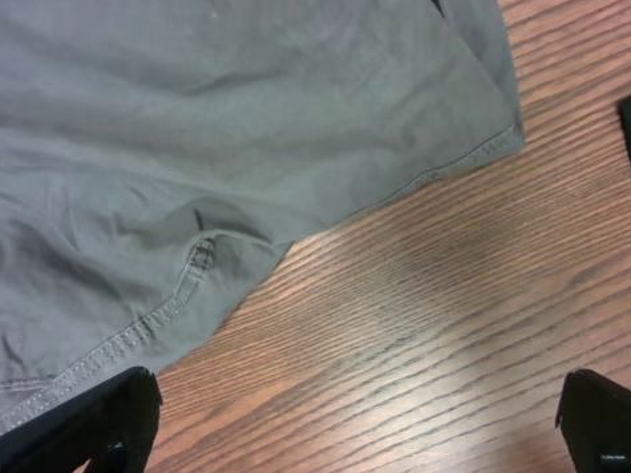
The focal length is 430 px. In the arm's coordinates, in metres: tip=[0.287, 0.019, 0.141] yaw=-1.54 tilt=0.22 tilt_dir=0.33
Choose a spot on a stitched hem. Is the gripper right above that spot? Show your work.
Stitched hem: pixel (137, 334)
Where the gripper would land: (378, 237)
Gap right in the image ≈ -0.150 m
Gap up in the image ≈ -0.067 m
Image right, in the arm's axes = (cos(yaw), sin(yaw)) = (cos(-1.54), sin(-1.54)) = (0.031, -1.000)
Image up, in the arm's axes = (-sin(yaw), cos(yaw)) = (1.000, 0.031)
Move = gap right × image right + gap up × image up = -0.150 × (0.031, -1.000) + (-0.067) × (1.000, 0.031) = (-0.072, 0.148) m
Goal = tip + move = (0.287, 0.019) + (-0.072, 0.148) = (0.215, 0.167) m
Distance to move = √((-0.072)² + 0.148²) = 0.165 m
Lined up (within 0.02 m)? 0.165 ≥ 0.02, so no
